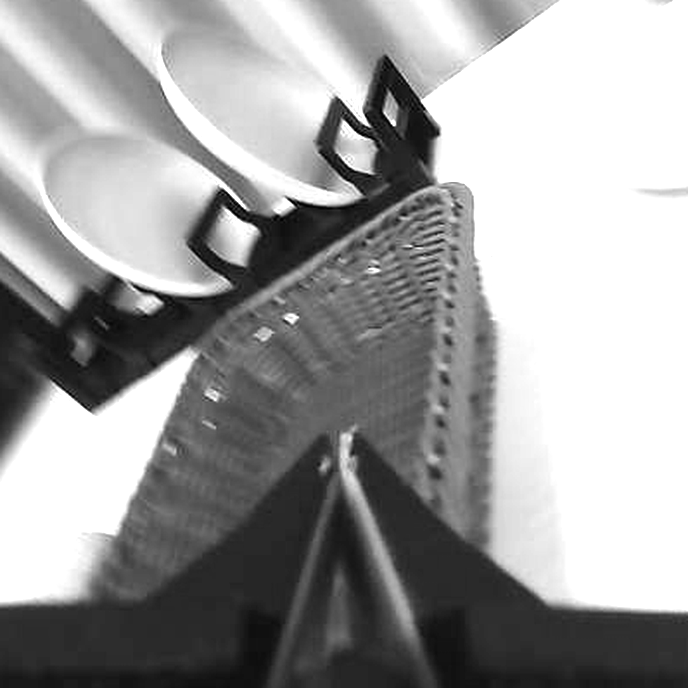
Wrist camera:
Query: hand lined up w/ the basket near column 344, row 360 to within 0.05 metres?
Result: No
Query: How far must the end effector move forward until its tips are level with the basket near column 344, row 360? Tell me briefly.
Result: Approximately 0.294 metres.
